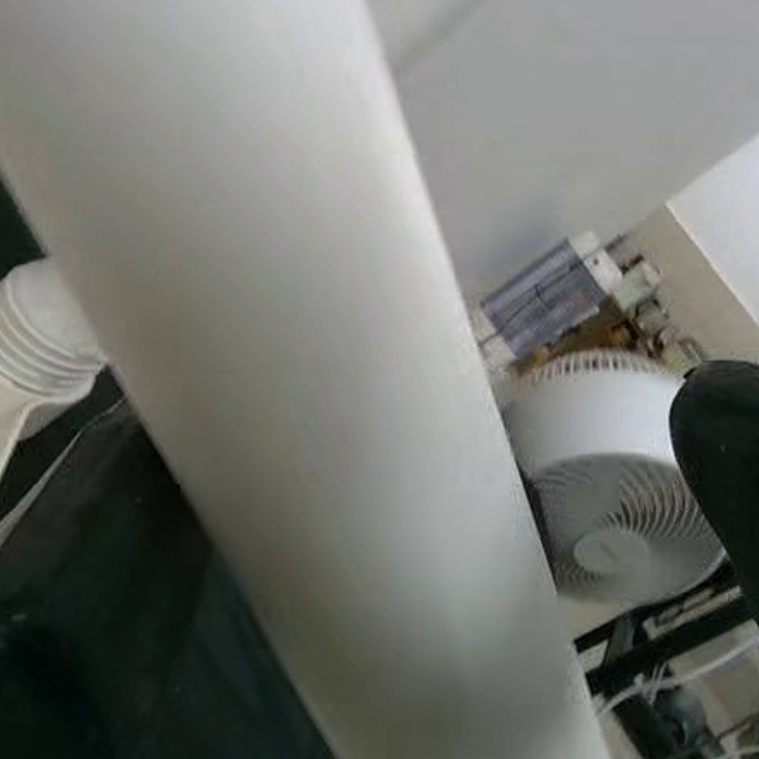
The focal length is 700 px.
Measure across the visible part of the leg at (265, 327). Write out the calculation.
Physical size ≈ 3.3 cm
Opposite edges: (133, 404), (438, 228)
Size in pixels = √((438 − 133)² + (404 − 228)²) = 352 px
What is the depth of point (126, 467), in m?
0.067
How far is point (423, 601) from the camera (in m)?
0.067
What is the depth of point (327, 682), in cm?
7.7
